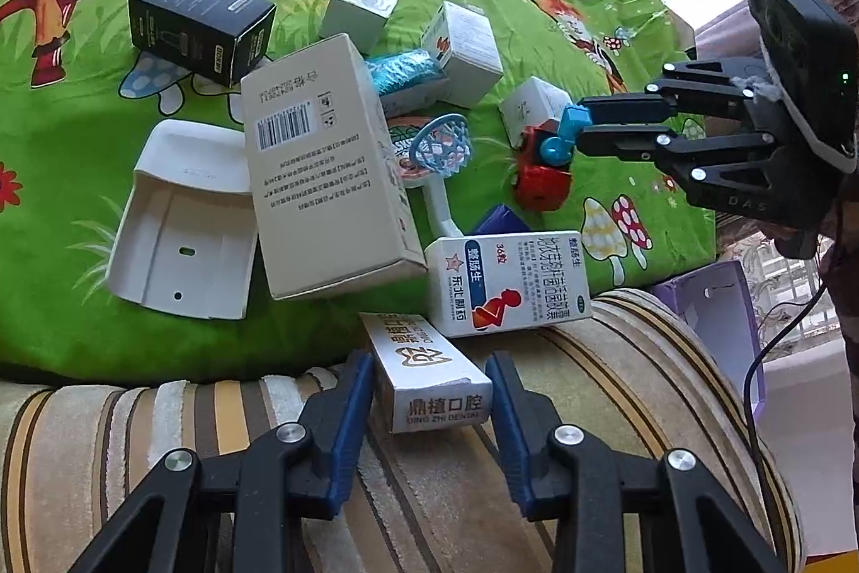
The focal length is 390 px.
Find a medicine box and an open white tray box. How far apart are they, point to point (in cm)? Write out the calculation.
Medicine box: at (510, 282), depth ~ 15.7 cm
Open white tray box: at (188, 225), depth ~ 15.1 cm
Gap in the image plane ~ 14.4 cm
Depth gap = 15.7 - 15.1 = 0.6 cm
Straight-line distance = sqrt(gap in the image plane**2 + depth gap**2) = sqrt(14.4**2 + 0.6**2) = 14.4 cm
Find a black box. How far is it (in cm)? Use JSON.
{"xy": [201, 24], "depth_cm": 14.3}
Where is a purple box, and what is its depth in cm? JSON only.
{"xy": [723, 314], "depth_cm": 49.2}
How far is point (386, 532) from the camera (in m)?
0.090
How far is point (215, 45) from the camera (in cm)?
15.4
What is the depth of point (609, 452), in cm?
6.8
